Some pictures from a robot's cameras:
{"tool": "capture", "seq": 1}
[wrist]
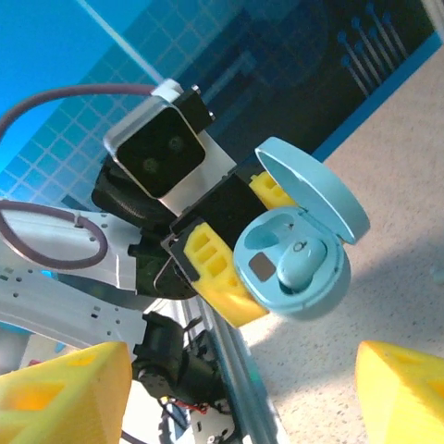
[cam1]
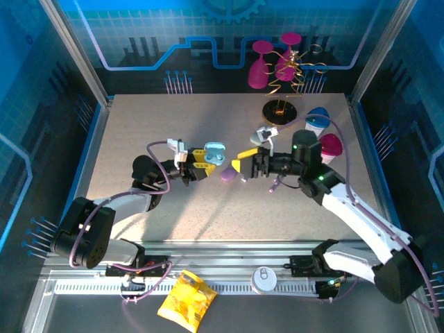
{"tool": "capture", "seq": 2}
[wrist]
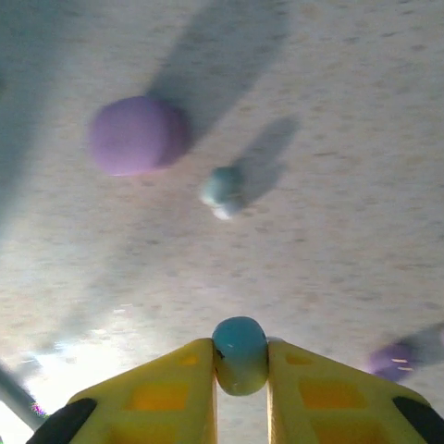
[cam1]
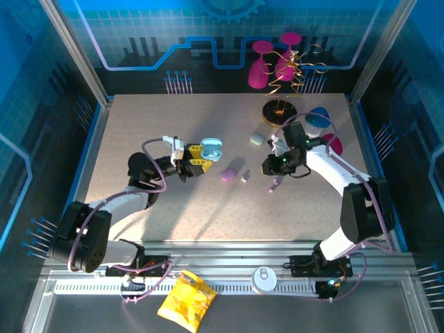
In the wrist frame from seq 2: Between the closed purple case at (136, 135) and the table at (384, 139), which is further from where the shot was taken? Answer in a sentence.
Comparing the closed purple case at (136, 135) and the table at (384, 139), the more distant object is the closed purple case.
